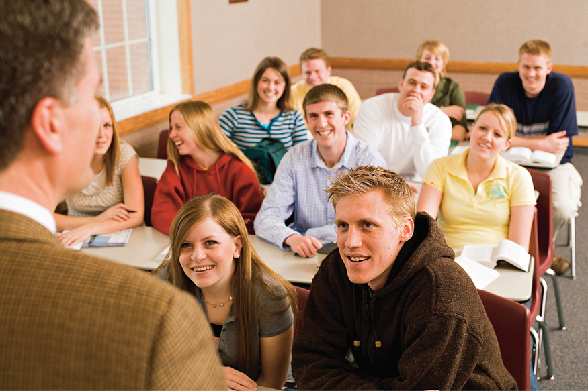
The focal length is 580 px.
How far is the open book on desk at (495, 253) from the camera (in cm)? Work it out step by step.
Opposite edges: (462, 249), (530, 256)
Real span ≈ 28.2 cm
Span in pixels = √((530 - 462)² + (256 - 249)²) = 68 px
Depth = focal length × real span / span in pixels = 580 × 28.2 / 68 = 240.5 cm
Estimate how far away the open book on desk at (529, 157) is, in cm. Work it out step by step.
Opposite edges: (502, 153), (560, 162)
Real span ≈ 37.5 cm
Span in pixels = √((560 - 502)² + (162 - 153)²) = 59 px
Depth = focal length × real span / span in pixels = 580 × 37.5 / 59 = 368.6 cm
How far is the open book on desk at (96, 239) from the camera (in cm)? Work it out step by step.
Opposite edges: (66, 247), (130, 235)
Real span ≈ 30.9 cm
Span in pixels = √((130 - 66)² + (247 - 235)²) = 65 px
Depth = focal length × real span / span in pixels = 580 × 30.9 / 65 = 275.7 cm
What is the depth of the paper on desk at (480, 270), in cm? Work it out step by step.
Opposite edges: (457, 256), (483, 289)
Real span ≈ 16.5 cm
Span in pixels = √((483 - 457)² + (289 - 256)²) = 42 px
Depth = focal length × real span / span in pixels = 580 × 16.5 / 42 = 227.9 cm
